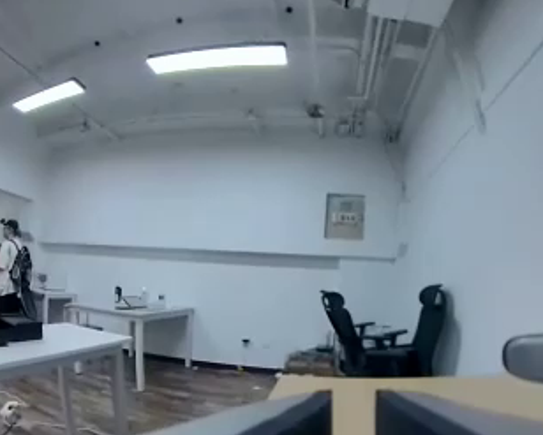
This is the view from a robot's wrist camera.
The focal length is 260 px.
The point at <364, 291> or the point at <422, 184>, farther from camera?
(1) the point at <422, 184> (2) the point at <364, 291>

2

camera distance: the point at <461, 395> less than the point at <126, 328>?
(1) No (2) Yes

2

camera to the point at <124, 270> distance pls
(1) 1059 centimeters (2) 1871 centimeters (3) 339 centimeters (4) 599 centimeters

3

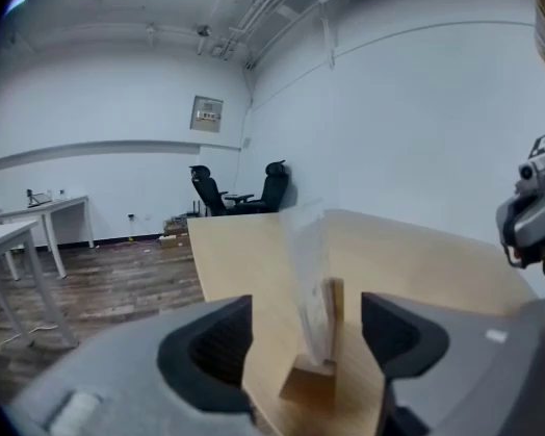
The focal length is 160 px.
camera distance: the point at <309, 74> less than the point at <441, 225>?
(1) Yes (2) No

2

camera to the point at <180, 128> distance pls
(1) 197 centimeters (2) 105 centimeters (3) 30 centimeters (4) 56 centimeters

1

